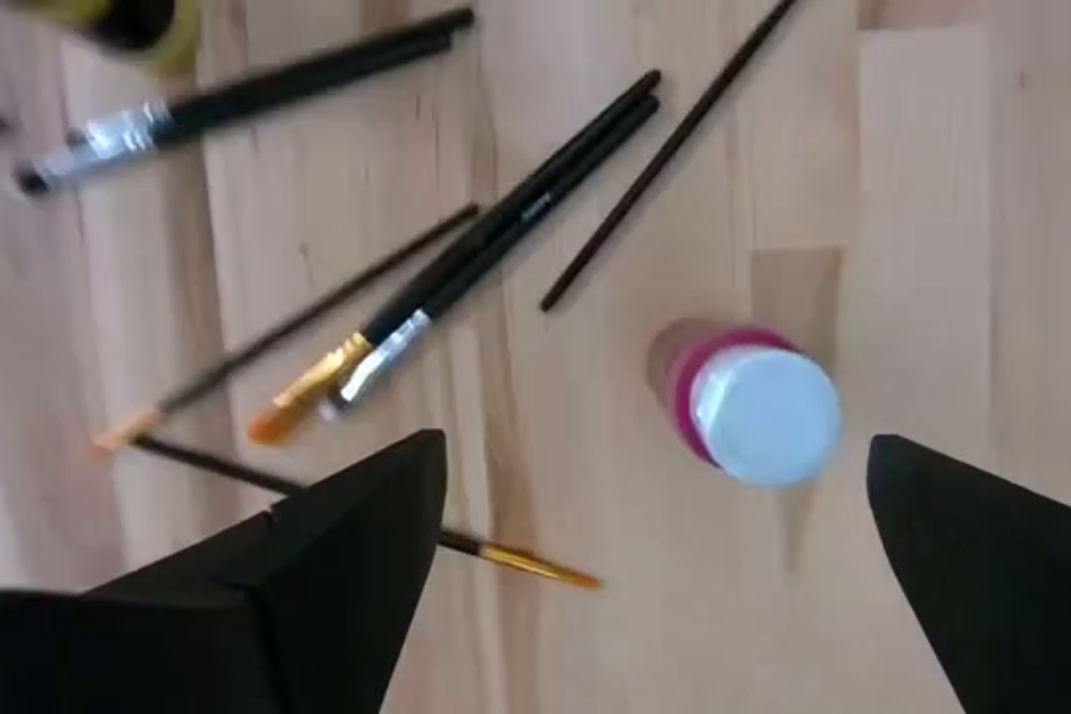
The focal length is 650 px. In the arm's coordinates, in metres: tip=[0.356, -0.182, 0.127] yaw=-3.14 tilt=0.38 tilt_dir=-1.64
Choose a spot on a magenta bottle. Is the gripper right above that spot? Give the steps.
Magenta bottle: at (746, 403)
Where the gripper would land: (623, 426)
Offset right in the image ≈ 0.018 m
Offset up in the image ≈ 0.011 m
Image right, in the arm's axes = (cos(yaw), sin(yaw)) = (cos(-3.14), sin(-3.14)) = (-1.000, -0.002)
Image up, in the arm's axes = (-sin(yaw), cos(yaw)) = (0.002, -1.000)
Move = offset right * image right + offset up * image up = 0.018 * (-1.000, -0.002) + 0.011 * (0.002, -1.000) = (-0.018, -0.011) m
Goal = tip + move = (0.356, -0.182) + (-0.018, -0.011) = (0.338, -0.193) m
Distance to move = sqrt((-0.018)^2 + (-0.011)^2) = 0.021 m
Lined up (within 0.02 m)? 0.021 >= 0.02, so no
